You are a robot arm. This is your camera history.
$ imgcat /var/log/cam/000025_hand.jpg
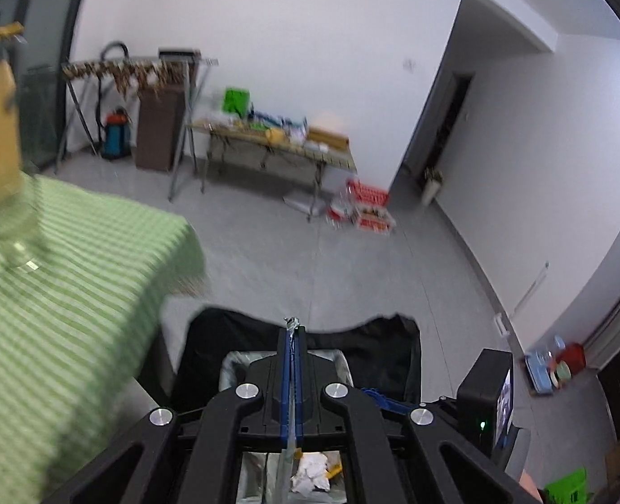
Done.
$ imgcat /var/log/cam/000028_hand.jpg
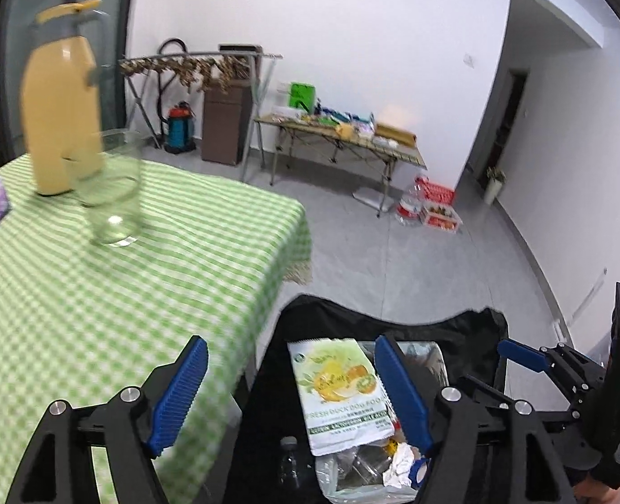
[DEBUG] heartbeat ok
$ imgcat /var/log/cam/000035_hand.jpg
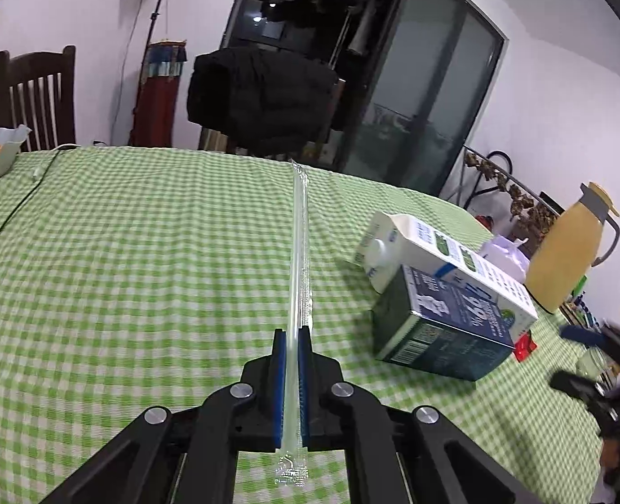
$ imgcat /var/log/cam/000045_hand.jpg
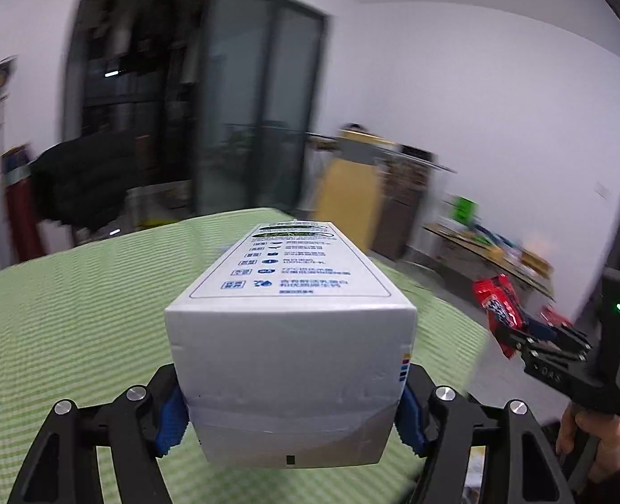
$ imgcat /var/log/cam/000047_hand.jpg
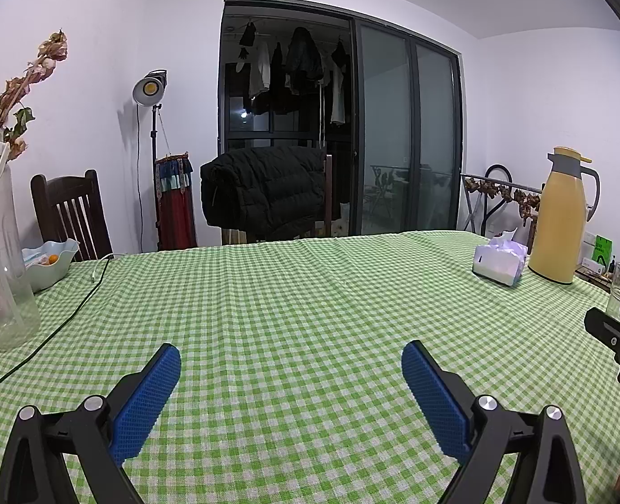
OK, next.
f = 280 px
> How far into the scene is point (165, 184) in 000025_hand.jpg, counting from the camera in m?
1.84 m
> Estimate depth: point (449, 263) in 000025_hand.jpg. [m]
2.18 m
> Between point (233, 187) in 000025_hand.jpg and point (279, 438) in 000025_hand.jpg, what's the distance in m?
2.14 m
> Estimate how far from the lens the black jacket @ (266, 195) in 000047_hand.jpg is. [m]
1.00 m
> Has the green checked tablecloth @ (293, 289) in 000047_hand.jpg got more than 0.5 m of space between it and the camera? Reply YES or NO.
NO
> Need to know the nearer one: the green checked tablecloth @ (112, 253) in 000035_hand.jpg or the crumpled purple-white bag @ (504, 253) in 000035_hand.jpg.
The green checked tablecloth
